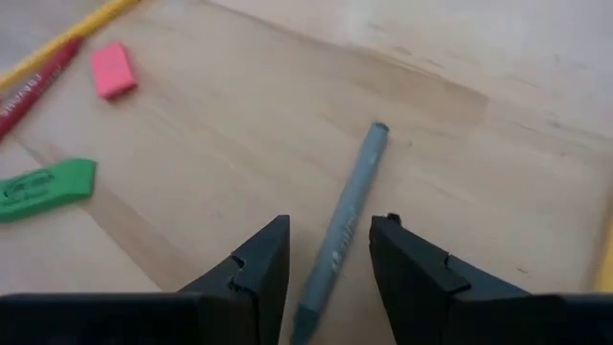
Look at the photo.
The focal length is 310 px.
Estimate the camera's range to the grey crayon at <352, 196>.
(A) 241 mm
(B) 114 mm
(B) 114 mm
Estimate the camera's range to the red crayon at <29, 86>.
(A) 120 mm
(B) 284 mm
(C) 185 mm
(C) 185 mm
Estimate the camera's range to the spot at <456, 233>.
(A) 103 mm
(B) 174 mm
(A) 103 mm
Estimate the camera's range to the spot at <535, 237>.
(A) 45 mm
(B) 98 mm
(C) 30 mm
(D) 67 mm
(B) 98 mm
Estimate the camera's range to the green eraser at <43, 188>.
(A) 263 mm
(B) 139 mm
(B) 139 mm
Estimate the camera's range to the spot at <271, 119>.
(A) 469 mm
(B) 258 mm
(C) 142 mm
(C) 142 mm
